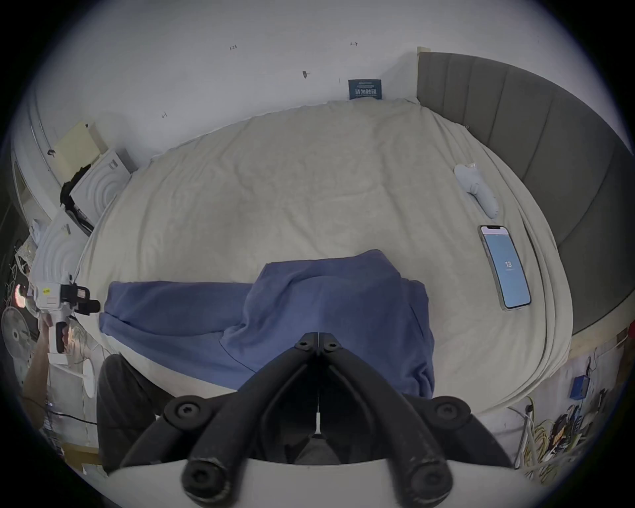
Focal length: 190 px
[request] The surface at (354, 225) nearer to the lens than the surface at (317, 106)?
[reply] yes
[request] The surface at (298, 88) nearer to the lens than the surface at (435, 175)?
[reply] no
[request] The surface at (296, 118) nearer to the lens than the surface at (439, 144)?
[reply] no
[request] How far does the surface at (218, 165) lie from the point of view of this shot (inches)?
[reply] 18.9 inches
